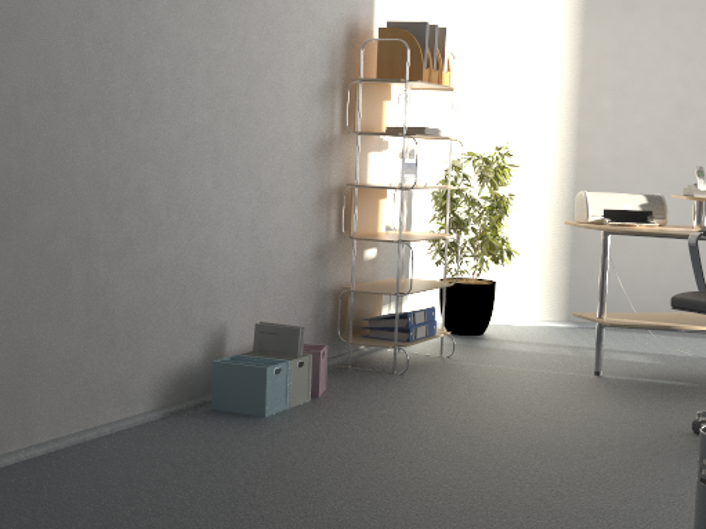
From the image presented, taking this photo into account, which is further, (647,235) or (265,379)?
(647,235)

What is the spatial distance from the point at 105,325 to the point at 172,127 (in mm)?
799

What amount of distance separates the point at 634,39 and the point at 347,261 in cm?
264

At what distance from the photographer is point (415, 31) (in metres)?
5.89

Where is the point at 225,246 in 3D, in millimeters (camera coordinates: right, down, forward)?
(-518, -74, 5075)

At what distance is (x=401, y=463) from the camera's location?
13.6 ft

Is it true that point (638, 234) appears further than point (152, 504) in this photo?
Yes

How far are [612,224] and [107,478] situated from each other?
118 inches

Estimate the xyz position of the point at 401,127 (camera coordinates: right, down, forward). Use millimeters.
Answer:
(237, -666, 5958)

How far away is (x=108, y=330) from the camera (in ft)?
14.5

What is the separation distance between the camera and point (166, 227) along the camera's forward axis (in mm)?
4692

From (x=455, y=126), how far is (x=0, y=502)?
453cm

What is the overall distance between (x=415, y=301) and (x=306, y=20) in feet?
8.37

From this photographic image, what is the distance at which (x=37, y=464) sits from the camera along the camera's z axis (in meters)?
3.99

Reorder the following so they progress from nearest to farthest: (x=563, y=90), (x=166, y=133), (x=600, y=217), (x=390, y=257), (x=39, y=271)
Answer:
(x=39, y=271), (x=166, y=133), (x=600, y=217), (x=390, y=257), (x=563, y=90)

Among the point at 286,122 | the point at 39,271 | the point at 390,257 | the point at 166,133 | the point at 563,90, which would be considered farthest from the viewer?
the point at 563,90

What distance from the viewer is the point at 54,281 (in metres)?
4.15

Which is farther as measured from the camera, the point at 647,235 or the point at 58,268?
the point at 647,235

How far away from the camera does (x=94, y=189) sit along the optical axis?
4.29m

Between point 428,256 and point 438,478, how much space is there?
3.72 metres

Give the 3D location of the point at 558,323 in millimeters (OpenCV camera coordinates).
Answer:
(1290, 372, 7609)

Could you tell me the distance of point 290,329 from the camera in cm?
503

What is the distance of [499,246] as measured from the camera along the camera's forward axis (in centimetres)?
718
